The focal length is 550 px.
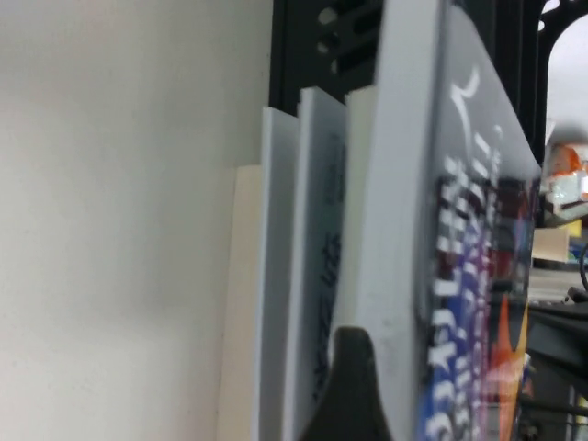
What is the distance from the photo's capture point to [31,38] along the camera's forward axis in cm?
17.7

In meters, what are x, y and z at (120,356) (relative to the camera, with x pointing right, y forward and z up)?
(-0.062, 0.206, -0.047)

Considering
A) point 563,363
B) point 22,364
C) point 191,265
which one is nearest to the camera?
point 22,364

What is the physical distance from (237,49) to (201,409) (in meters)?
0.17

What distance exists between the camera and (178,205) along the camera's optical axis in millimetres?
232

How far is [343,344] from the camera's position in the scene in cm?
10.1

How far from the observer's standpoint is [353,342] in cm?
10.3

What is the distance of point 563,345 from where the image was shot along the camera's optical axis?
0.35 metres

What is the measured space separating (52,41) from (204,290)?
0.12 m

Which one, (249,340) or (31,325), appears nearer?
(31,325)

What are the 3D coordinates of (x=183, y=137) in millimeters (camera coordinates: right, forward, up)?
(-46, 236, 39)

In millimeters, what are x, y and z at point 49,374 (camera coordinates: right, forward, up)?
(-77, 179, -47)

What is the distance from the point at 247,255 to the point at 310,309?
69 millimetres

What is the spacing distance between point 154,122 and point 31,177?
0.196 feet

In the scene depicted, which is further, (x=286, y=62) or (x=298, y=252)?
(x=286, y=62)

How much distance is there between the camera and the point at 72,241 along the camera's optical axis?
18.9 cm

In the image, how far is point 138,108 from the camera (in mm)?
216

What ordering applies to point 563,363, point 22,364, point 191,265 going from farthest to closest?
point 563,363 → point 191,265 → point 22,364

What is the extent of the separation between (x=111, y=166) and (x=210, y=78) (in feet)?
0.23

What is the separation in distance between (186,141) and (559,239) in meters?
1.02

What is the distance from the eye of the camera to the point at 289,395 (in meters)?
0.19

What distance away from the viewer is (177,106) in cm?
23.4

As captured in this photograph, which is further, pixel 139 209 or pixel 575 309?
pixel 575 309
